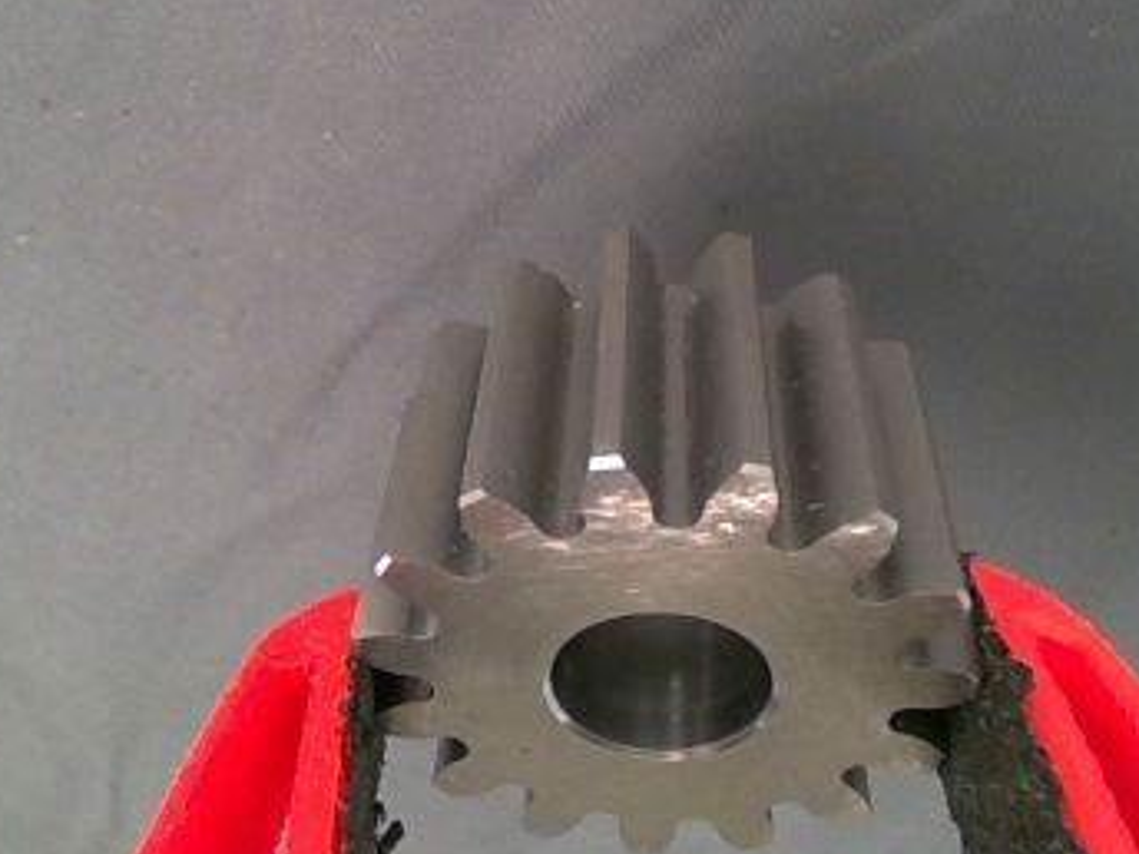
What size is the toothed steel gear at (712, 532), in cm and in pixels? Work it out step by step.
Actual span ≈ 4.0 cm
Edge pixels: (358, 623), (935, 476)
Span in pixels = √((935 - 358)² + (623 - 476)²) = 595 px
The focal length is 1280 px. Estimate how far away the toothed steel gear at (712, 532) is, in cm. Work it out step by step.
Depth = focal length × actual span / span in pixels = 1280 × 4.0 / 595 = 8.6 cm
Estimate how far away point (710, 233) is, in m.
0.18
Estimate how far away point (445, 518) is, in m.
0.08
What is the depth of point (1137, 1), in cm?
15.8
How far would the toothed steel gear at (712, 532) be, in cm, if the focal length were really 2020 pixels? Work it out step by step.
Depth = focal length × actual span / span in pixels = 2020 × 4.0 / 595 = 13.6 cm
